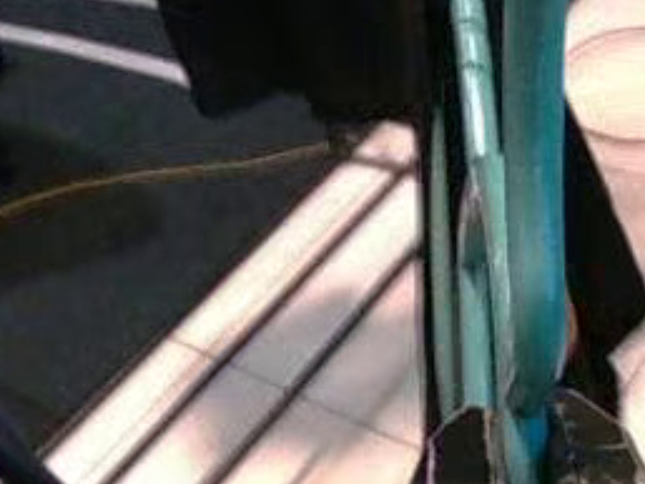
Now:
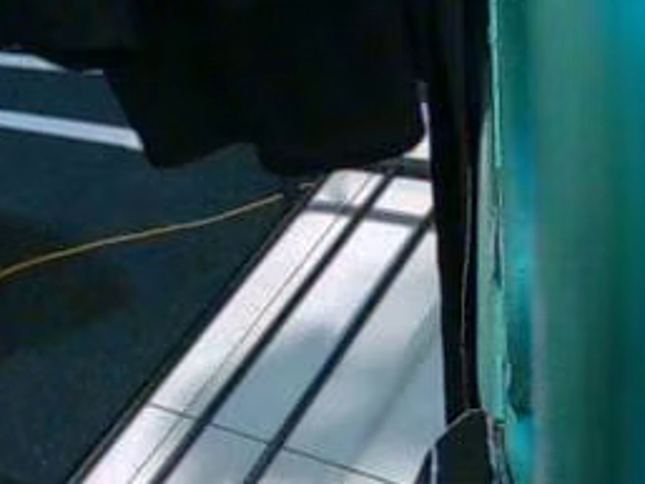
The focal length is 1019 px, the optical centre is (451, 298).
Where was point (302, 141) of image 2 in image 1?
[357, 85]
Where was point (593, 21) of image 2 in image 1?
moved
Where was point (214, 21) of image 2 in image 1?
out of view
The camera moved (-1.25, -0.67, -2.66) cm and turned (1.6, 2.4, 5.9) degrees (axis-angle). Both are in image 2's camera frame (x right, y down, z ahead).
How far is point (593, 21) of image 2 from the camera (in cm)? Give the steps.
In image 1: it moved, so can't triangulate
Depth ≈ 5.4 cm
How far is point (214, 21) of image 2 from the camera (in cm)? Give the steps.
In image 1: out of view, so can't triangulate
Depth ≈ 83.3 cm
